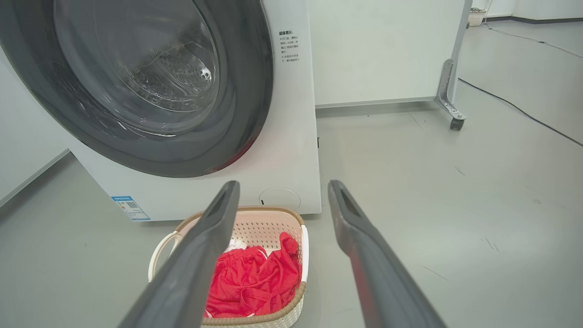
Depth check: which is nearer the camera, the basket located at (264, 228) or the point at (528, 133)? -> the basket located at (264, 228)
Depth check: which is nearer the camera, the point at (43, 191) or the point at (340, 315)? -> the point at (340, 315)
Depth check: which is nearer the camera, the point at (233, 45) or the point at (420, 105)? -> the point at (233, 45)
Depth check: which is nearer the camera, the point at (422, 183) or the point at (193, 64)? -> the point at (193, 64)
